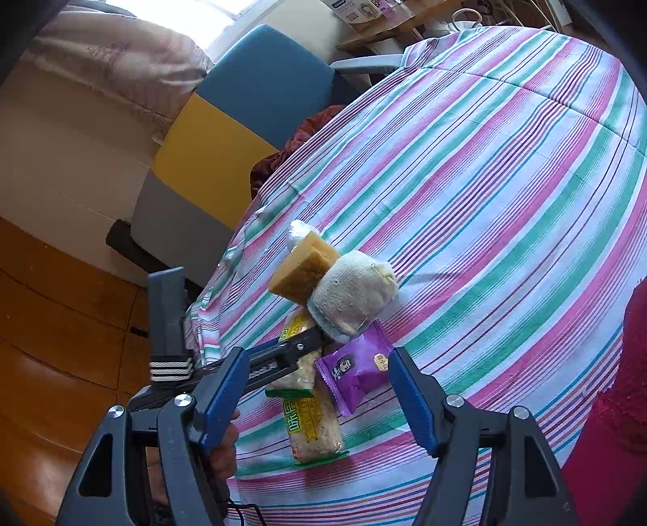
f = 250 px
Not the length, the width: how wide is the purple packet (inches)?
Probably around 2.3 inches.
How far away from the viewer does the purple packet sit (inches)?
Its depth is about 6.7 inches.
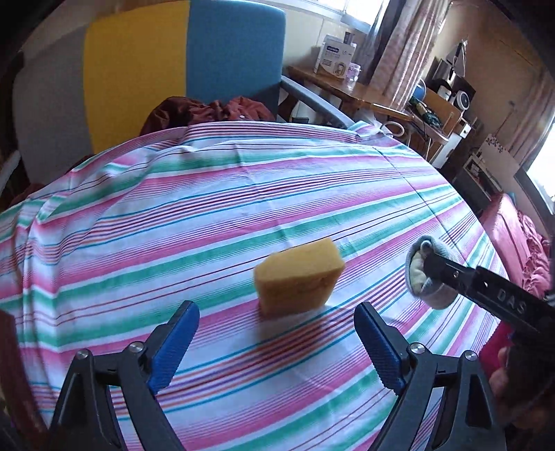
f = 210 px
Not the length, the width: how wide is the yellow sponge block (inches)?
Probably around 2.8 inches.
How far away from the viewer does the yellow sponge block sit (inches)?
Its depth is about 6.0 inches.
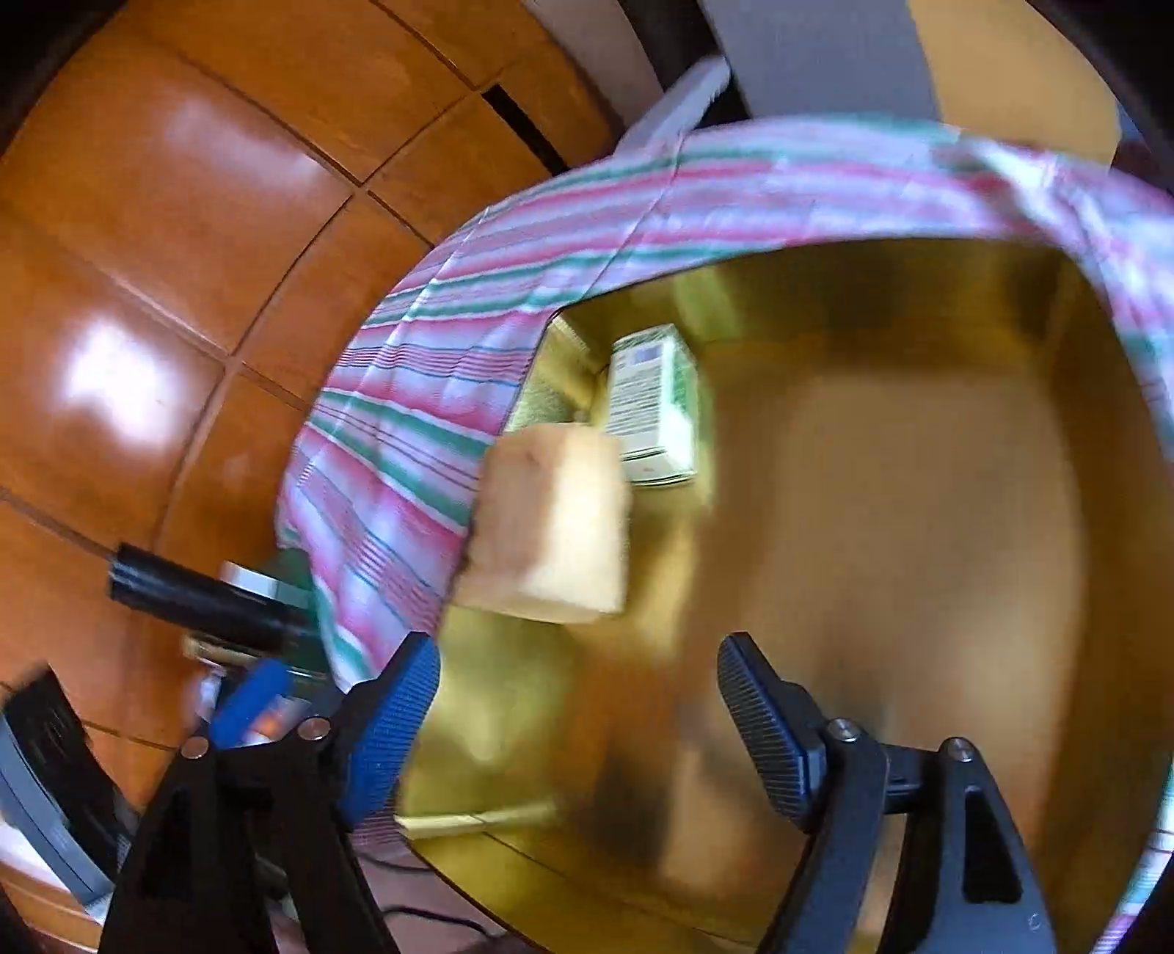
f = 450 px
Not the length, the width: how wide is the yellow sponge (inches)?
Probably around 2.6 inches.
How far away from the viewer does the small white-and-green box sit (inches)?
Its depth is about 7.6 inches.
